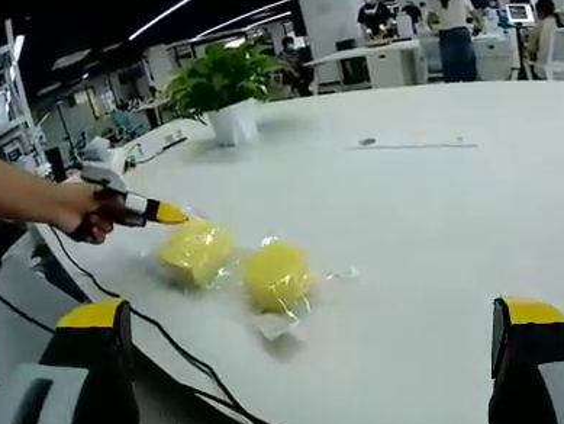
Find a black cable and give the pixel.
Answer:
[226,391]

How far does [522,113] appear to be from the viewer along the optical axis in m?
0.61

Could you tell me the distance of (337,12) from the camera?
14.293ft

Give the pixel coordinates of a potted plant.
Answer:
[226, 86]

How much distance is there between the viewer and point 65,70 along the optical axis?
4507 millimetres

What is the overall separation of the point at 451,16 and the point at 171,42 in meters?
5.28

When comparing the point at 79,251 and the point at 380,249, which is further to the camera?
the point at 79,251

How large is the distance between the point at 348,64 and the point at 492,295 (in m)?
4.29

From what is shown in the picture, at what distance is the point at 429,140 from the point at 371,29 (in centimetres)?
386.7

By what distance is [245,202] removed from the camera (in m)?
0.59

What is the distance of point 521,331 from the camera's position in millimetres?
69

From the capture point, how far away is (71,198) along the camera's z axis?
37.7 cm

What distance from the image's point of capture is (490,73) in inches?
87.96

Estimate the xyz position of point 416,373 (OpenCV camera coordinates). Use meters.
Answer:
(0.105, 0.137, 0.208)

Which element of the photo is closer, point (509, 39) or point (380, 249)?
point (380, 249)

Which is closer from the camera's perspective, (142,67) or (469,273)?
(469,273)

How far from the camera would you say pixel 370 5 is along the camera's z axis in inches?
136.24

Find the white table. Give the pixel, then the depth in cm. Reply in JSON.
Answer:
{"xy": [457, 204], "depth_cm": 38.9}

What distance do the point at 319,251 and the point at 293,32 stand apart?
230.39 inches

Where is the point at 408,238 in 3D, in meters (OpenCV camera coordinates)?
(0.158, 0.037, 0.364)
